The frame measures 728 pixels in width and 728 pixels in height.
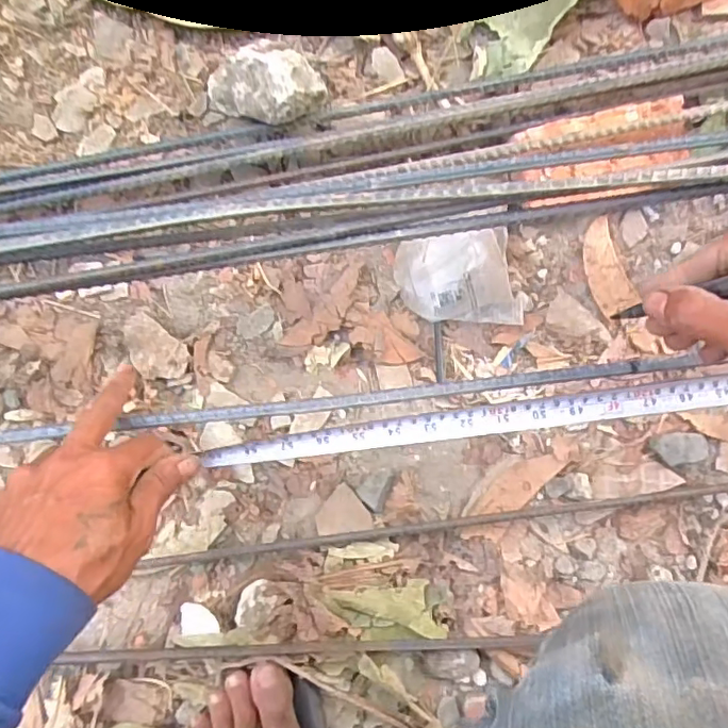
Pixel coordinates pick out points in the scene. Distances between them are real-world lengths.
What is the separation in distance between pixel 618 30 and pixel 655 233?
205 millimetres

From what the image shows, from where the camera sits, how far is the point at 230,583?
531 millimetres

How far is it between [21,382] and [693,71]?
2.232 ft

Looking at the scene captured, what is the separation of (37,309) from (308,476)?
0.989 ft

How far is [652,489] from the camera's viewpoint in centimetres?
54.7

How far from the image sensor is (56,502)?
334 millimetres

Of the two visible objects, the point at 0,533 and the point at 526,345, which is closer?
the point at 0,533

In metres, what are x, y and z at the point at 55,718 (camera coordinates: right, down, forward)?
(-0.265, 0.306, 0.509)

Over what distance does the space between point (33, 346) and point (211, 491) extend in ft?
0.71

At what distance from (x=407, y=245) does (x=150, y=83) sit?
0.973 feet

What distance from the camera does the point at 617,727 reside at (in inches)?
5.53

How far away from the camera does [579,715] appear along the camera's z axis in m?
0.15

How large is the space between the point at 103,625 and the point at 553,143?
0.59 meters

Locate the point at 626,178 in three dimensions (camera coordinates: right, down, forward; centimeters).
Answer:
(17.8, -12.6, 40.2)

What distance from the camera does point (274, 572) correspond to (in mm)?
535

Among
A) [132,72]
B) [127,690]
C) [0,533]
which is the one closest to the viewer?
[0,533]

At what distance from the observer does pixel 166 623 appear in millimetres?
531

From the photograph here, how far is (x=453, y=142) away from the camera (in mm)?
570

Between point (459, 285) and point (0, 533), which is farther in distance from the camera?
point (459, 285)

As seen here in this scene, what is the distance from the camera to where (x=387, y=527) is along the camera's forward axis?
1.759 feet

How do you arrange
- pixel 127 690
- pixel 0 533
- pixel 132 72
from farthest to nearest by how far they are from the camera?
pixel 132 72
pixel 127 690
pixel 0 533

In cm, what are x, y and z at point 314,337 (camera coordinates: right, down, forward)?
(-4.7, -2.5, 56.2)
